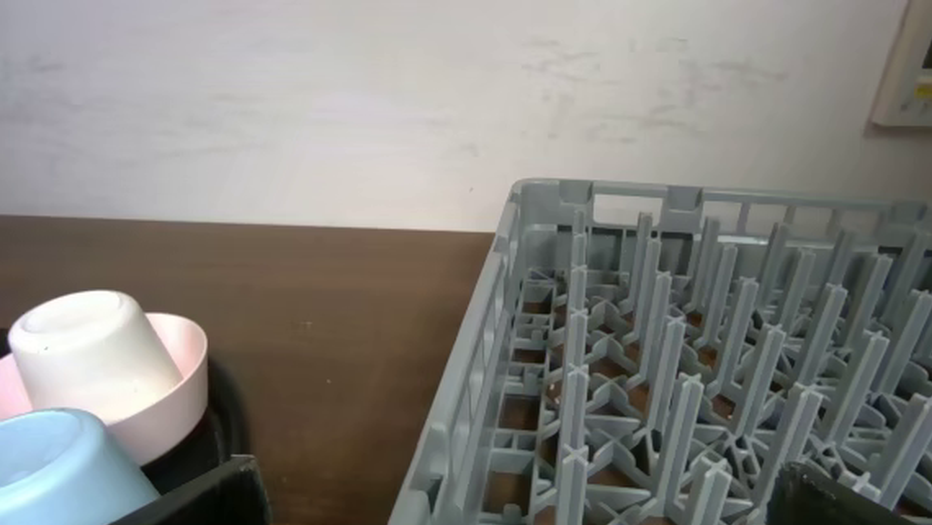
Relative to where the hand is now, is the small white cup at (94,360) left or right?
Left
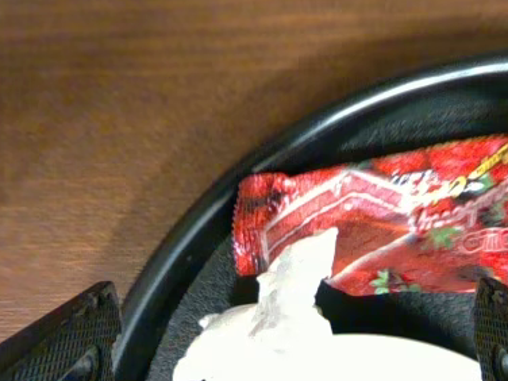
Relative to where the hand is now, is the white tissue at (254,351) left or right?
Left
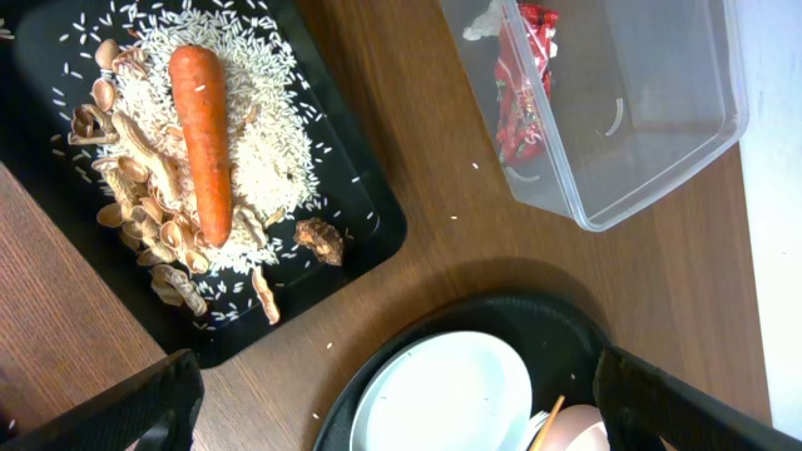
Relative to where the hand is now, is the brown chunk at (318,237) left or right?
Left
